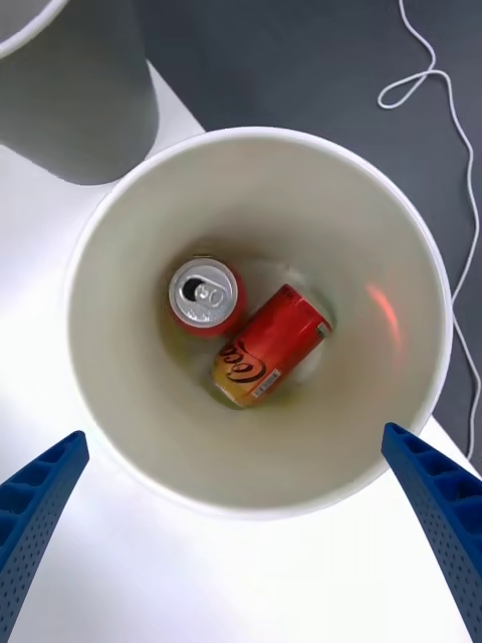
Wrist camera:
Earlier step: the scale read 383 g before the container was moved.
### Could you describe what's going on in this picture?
The camera looks down into a round, pale container holding two drink cans, one upright and one on its side. The container sits on a white surface next to a grey container, with a white cord on the dark area at the right. Two blue gripper fingers reach in from the lower left and right edges.

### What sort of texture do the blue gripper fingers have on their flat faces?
Rows of small dots

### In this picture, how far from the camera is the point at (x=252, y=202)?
11.0in

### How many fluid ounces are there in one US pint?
There are 16 US fluid ounces in one US pint.

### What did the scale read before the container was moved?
383 g

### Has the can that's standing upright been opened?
Yes, there is a dark opening in its top.

